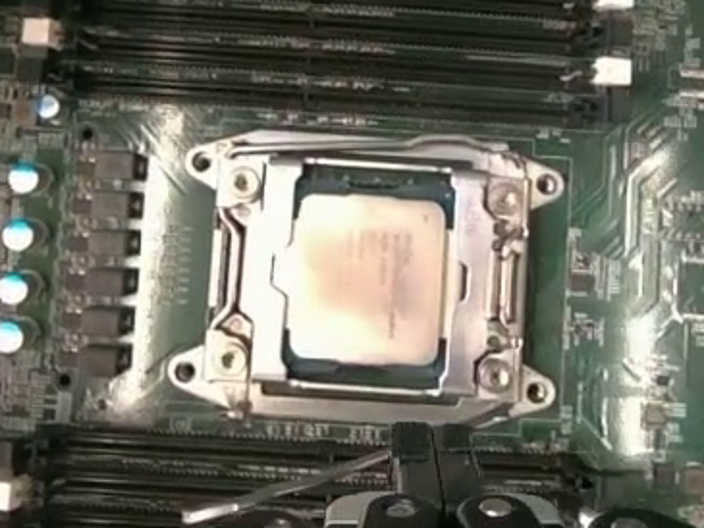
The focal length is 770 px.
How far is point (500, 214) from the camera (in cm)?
20.4
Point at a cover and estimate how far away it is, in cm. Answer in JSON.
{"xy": [371, 162], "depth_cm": 20.5}
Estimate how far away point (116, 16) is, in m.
0.207
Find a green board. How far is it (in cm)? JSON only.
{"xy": [697, 274], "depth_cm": 20.9}
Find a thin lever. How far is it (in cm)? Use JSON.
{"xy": [282, 488], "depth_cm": 19.3}
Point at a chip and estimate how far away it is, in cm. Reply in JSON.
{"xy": [359, 282], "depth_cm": 19.8}
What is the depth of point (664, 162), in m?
0.212
